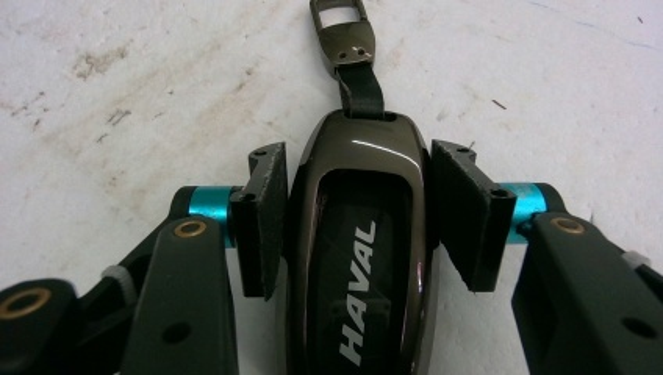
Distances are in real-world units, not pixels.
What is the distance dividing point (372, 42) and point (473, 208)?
0.080 meters

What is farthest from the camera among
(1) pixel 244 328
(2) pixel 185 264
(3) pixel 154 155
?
(3) pixel 154 155

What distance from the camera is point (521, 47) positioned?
0.427ft

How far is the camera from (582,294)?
0.176ft

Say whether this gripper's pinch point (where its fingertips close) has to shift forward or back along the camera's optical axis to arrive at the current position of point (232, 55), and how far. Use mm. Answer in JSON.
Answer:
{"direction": "forward", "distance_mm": 22}

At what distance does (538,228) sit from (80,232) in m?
0.129

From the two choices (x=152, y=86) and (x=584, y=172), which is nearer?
(x=584, y=172)

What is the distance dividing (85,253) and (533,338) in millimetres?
123

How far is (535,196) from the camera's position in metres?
0.078

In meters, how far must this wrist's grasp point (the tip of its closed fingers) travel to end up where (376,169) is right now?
0.029

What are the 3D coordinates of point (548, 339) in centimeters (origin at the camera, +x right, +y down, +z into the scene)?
(3.9, 2.8, 6.1)

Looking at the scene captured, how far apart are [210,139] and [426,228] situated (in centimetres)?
8.0

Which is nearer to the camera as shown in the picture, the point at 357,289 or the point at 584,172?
the point at 357,289

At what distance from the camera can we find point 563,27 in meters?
0.133

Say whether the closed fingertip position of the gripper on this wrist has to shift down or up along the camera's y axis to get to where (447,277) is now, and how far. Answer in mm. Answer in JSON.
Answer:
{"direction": "down", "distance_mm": 18}

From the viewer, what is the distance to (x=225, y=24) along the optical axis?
141 millimetres

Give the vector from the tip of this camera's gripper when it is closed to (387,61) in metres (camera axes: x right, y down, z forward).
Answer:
(0.013, -0.055, 0.018)

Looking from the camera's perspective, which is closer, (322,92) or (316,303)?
(316,303)

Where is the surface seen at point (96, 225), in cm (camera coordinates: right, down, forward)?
(-7.6, 1.3, 10.9)

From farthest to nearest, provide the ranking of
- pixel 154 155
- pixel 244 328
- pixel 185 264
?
pixel 154 155
pixel 244 328
pixel 185 264

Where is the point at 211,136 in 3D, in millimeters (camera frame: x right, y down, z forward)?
(-42, -18, 120)

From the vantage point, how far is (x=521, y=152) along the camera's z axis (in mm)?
113

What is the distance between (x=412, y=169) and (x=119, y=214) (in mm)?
93

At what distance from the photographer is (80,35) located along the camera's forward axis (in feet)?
0.467

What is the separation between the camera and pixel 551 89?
0.122 meters

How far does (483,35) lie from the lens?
0.133 meters
